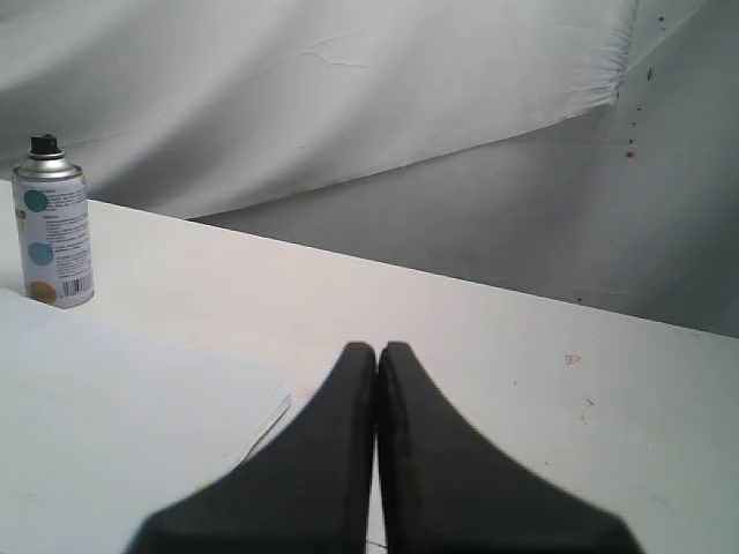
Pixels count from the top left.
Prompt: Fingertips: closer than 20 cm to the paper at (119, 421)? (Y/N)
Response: N.

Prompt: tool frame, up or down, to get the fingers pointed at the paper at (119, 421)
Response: Down.

